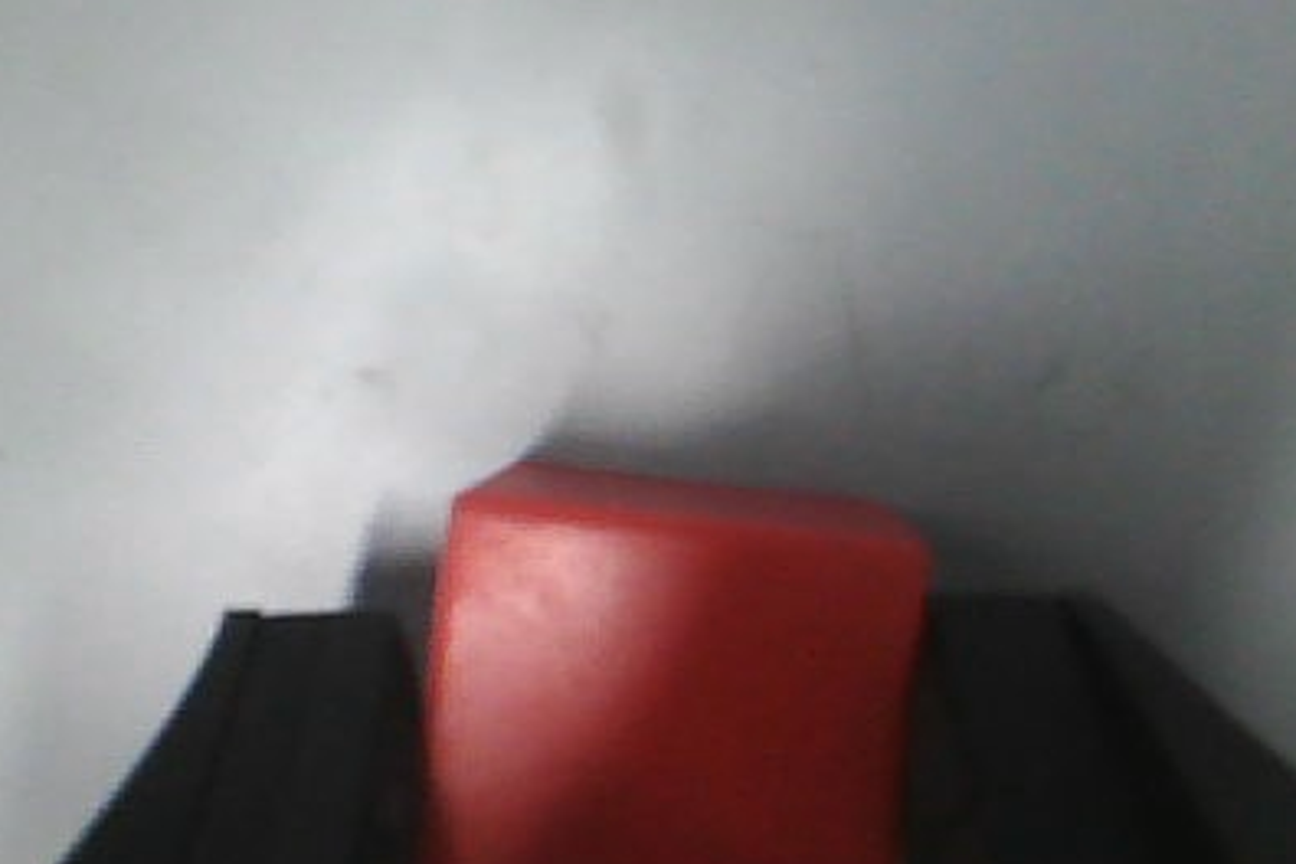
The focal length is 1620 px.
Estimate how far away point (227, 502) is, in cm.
15.7
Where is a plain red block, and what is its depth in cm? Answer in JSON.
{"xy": [669, 688], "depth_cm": 10.6}
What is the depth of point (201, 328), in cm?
15.9
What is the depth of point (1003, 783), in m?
0.094
